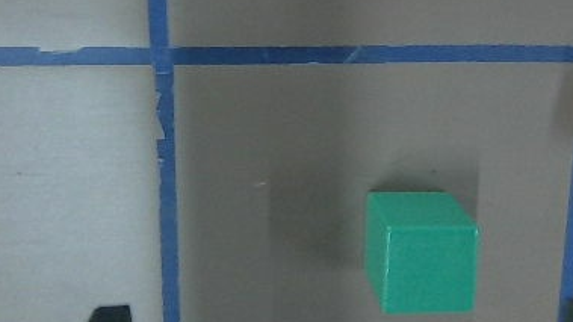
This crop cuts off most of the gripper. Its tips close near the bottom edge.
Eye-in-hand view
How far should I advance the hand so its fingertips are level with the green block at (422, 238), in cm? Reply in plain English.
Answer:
The remaining forward travel before the fingers are even with the green block at (422, 238) is 19.1 centimeters.
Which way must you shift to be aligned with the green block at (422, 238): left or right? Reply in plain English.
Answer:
With the gripper as reference, the green block at (422, 238) sits to the right.
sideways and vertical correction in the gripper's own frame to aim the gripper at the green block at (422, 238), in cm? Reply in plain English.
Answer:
In the gripper's own frame, pointing the fingers straight at the green block at (422, 238) calls for a shift of 5.5 centimeters to the right and 5.2 centimeters down.
